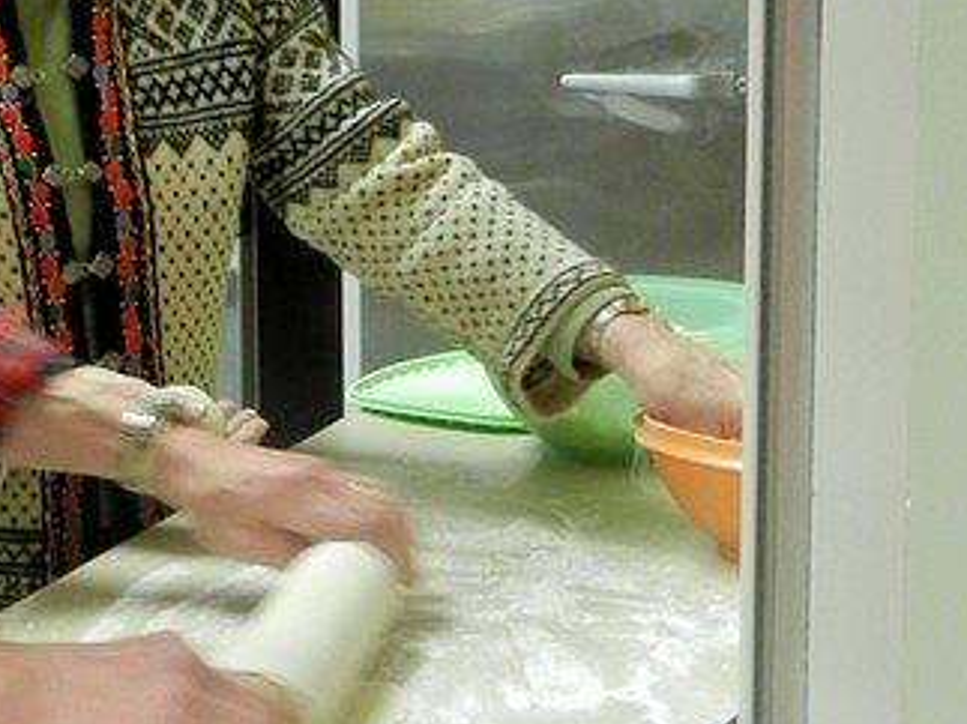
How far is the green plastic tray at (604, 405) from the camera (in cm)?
210.0
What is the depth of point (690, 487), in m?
1.60
